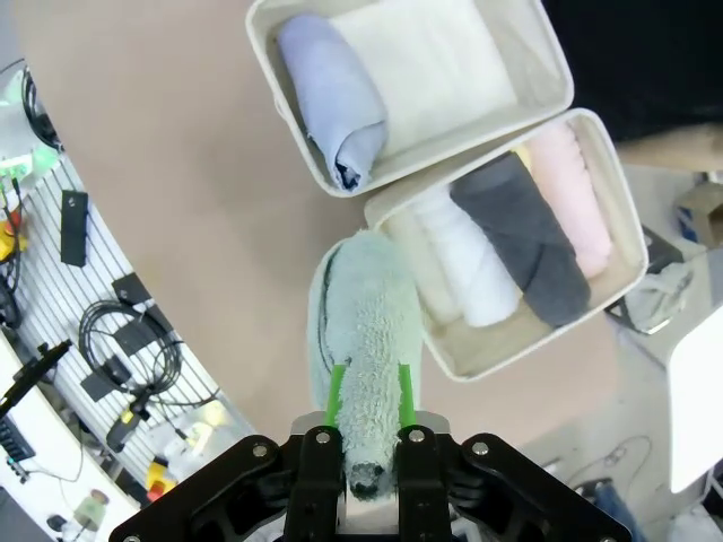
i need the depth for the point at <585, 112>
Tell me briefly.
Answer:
Roughly 13.9 inches.
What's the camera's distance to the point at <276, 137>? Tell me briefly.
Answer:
It's roughly 19.4 inches from the lens.
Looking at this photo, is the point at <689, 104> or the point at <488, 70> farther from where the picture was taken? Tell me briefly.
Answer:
The point at <488, 70> is more distant.
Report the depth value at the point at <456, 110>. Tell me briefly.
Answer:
Roughly 18.9 inches from the viewpoint.
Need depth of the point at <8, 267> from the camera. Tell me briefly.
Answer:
About 25.6 inches.
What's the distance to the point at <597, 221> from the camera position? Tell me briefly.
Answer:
Around 17.9 inches.
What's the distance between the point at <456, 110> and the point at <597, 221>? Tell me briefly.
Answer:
I'd say 8.9 inches.
